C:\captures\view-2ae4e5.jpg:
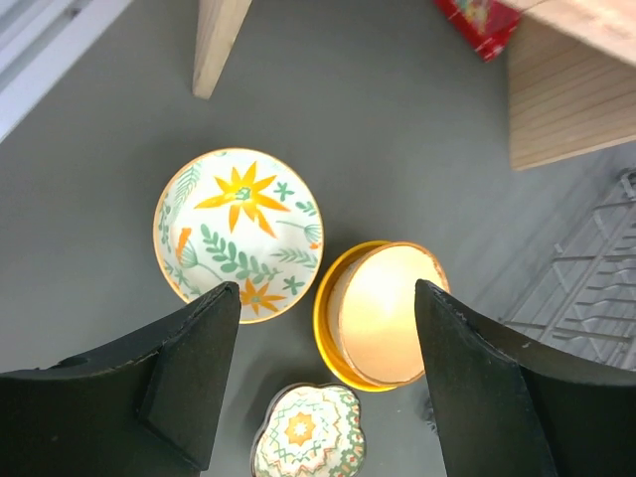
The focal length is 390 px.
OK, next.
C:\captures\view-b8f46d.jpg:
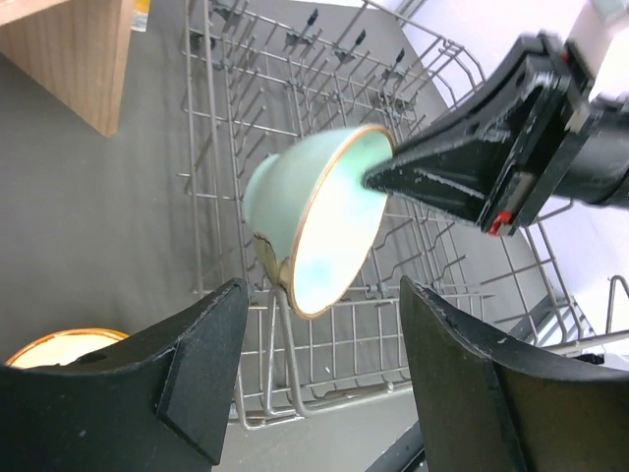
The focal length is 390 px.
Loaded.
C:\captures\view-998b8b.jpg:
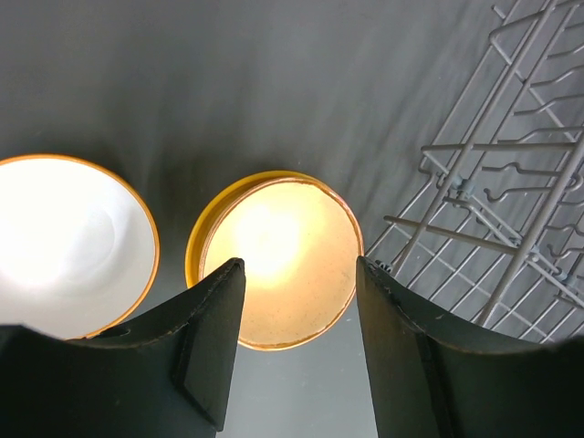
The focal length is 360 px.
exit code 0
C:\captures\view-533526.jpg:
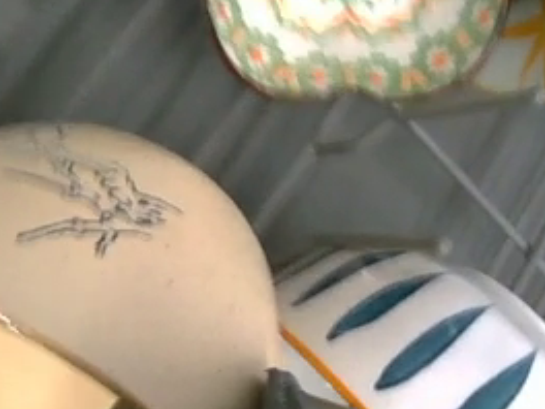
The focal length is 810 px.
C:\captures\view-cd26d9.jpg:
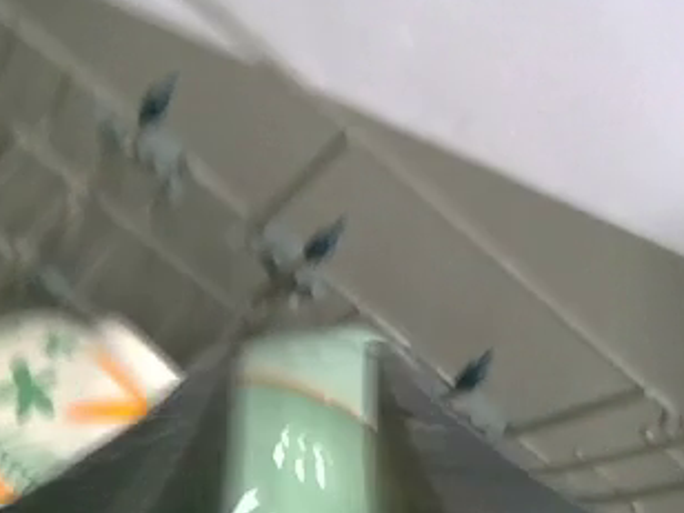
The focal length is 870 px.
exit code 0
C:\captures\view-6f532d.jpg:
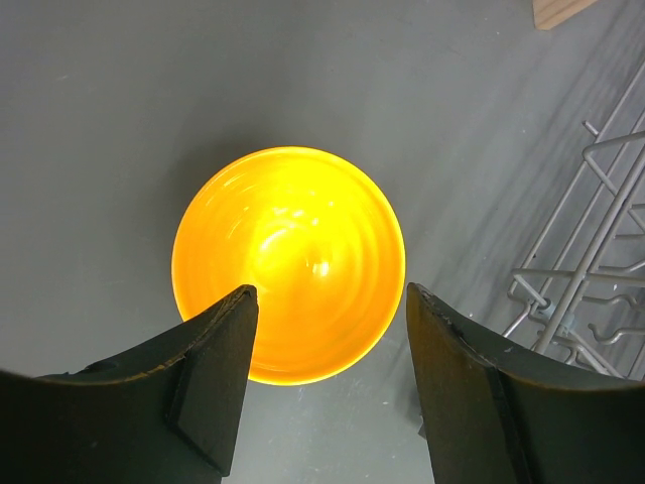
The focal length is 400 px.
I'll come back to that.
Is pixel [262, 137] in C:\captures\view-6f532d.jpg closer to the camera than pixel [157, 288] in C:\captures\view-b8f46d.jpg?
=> yep
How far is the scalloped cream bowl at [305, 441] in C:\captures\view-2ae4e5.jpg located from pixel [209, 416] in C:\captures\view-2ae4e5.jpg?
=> 25.3 cm
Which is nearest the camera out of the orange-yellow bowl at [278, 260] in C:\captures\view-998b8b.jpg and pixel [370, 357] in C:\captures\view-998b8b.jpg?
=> pixel [370, 357] in C:\captures\view-998b8b.jpg
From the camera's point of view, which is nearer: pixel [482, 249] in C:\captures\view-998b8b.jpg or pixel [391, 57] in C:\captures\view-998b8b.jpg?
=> pixel [391, 57] in C:\captures\view-998b8b.jpg
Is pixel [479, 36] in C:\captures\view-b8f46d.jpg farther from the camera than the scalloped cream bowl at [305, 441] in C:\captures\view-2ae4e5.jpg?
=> yep
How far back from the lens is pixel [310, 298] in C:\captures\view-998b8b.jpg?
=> 26.1 cm
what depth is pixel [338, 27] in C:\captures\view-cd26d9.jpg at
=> 48.3 cm
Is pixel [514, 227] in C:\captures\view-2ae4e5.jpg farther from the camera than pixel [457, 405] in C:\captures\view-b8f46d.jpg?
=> yep
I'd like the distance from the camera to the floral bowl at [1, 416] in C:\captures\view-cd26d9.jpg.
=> 23.0 cm
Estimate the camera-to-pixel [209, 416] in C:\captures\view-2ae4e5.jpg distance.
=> 11.3 cm
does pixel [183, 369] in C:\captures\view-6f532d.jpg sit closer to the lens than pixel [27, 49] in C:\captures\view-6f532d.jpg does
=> yep
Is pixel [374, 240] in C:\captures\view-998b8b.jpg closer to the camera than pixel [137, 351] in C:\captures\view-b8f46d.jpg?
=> nope
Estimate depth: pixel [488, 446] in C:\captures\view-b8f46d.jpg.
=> 6.9 cm
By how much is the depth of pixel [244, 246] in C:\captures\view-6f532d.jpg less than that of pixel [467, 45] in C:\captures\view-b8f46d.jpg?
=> 57.1 cm
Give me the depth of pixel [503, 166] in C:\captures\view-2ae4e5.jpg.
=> 47.9 cm
